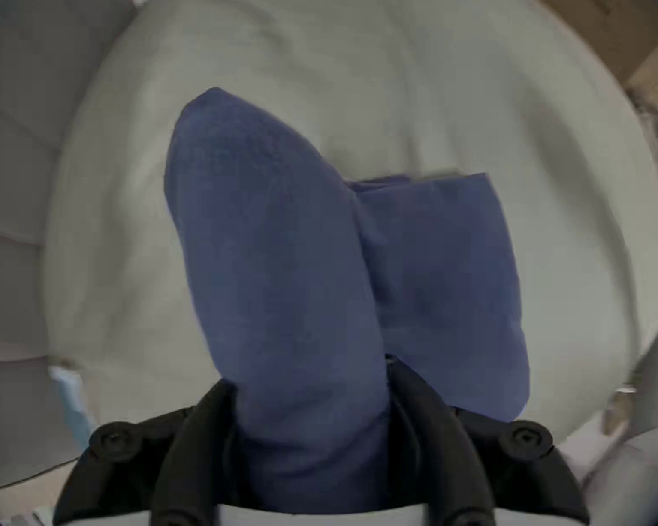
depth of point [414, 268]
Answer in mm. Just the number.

160

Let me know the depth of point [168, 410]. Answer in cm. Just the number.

16.2

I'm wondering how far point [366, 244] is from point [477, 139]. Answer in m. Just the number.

0.147

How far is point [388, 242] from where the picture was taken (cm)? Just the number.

16.0

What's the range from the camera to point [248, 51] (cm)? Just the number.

20.5

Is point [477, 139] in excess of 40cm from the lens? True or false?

false

